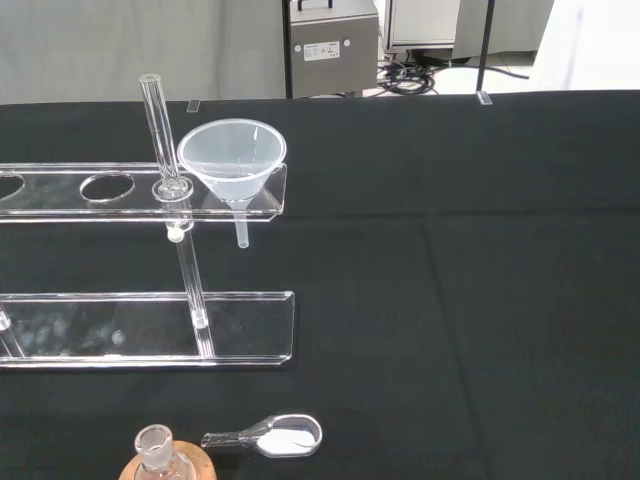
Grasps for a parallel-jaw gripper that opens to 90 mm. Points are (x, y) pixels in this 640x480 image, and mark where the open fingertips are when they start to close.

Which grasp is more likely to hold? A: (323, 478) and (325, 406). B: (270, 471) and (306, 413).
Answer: B

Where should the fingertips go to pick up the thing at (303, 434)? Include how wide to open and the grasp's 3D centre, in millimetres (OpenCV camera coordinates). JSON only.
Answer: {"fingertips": [[260, 470], [263, 417]], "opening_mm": 51, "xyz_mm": [-54, 179, 542]}

